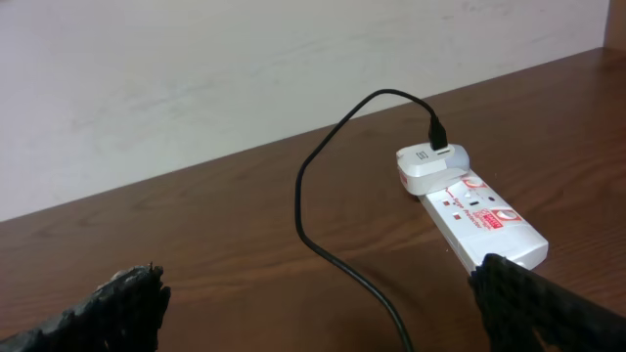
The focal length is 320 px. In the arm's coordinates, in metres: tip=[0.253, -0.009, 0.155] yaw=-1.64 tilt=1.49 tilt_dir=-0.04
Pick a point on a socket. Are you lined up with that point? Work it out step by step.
Socket: at (485, 220)
Where the gripper would land, going straight down: below the picture
Offset right in the picture ≈ 0.119 m
Offset up in the picture ≈ 0.153 m
Picture right, in the arm's axes = (cos(yaw), sin(yaw)) = (cos(-1.64), sin(-1.64)) = (-0.069, -0.998)
Picture up, in the arm's axes = (-sin(yaw), cos(yaw)) = (0.998, -0.069)
Move = offset right * picture right + offset up * picture up = 0.119 * (-0.069, -0.998) + 0.153 * (0.998, -0.069) = (0.144, -0.129) m
New position = tip + move = (0.253, -0.009) + (0.144, -0.129) = (0.397, -0.138) m
Distance to move = sqrt(0.144^2 + (-0.129)^2) = 0.193 m
Lined up (within 0.02 m)? 0.193 >= 0.02, so no
